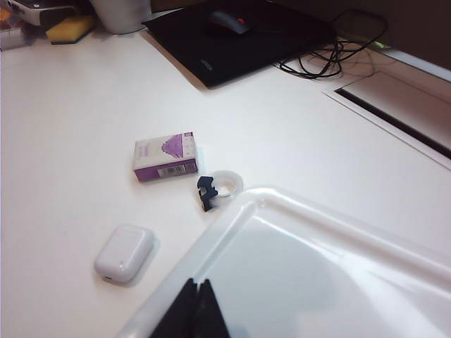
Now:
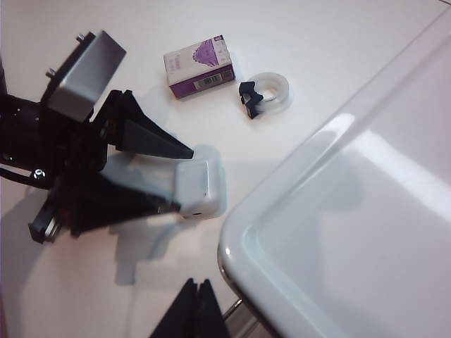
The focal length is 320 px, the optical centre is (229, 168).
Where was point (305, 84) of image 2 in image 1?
[259, 185]
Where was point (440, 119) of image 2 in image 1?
[375, 236]
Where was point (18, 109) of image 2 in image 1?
moved
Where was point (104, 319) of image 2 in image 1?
out of view
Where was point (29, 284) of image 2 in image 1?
out of view
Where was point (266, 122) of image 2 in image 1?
[217, 216]
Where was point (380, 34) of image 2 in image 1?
[330, 152]
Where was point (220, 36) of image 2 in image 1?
[191, 132]
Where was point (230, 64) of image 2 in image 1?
[193, 158]
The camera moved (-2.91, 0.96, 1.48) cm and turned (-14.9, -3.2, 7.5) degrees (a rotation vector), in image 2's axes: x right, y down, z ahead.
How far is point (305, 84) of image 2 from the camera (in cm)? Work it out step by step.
Same point in image 1: (259, 185)
Lens distortion: small
Corrected for the turn = (259, 185) rotated by (14.9, 3.2, -7.5) degrees = (275, 95)
Disparity in x = 275 − 305 = -30 px
Pixels from centre = 275 − 229 = 46 px
Depth = (focal length × move right − pixels from centre × move ahead) ÷ disparity = (320 × (-2.91) − 46 × 1.48) ÷ (-30) = (-931.2 − 68.08) ÷ (-30) = -999.28 ÷ (-30) = 33.3 cm
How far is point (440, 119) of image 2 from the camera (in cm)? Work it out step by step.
Same point in image 1: (375, 236)
Lens distortion: small
Corrected for the turn = (375, 236) rotated by (14.9, 3.2, -7.5) degrees = (397, 132)
Disparity in x = 397 − 440 = -43 px
Pixels from centre = 397 − 229 = 168 px
Depth = (focal length × move right − pixels from centre × move ahead) ÷ disparity = (320 × (-2.91) − 168 × 1.48) ÷ (-43) = (-931.2 − 248.64) ÷ (-43) = -1179.84 ÷ (-43) = 27.4 cm
